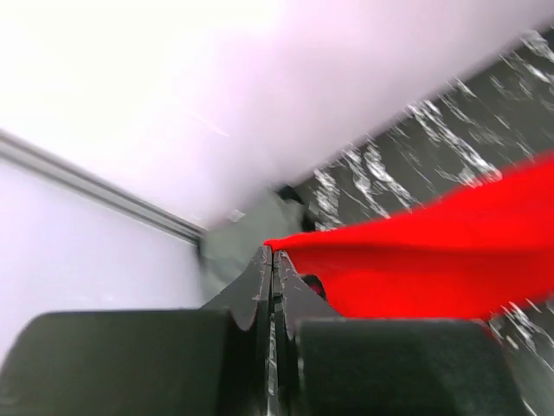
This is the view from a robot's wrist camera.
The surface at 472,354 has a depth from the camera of 1.2 in.
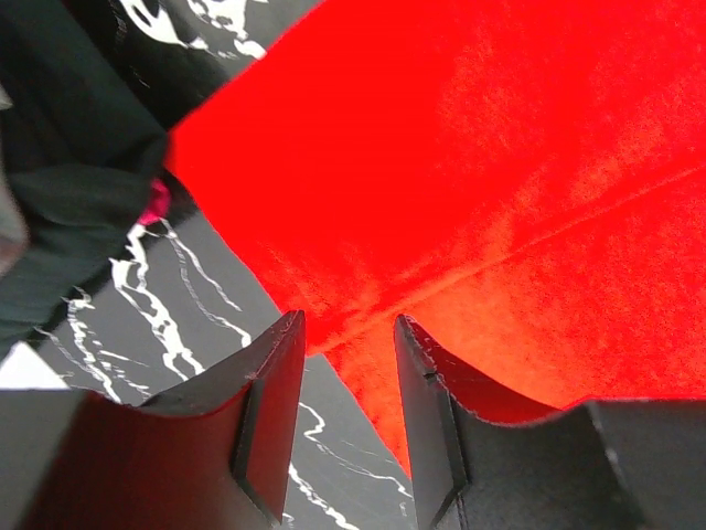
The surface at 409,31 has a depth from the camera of 5.5 in.
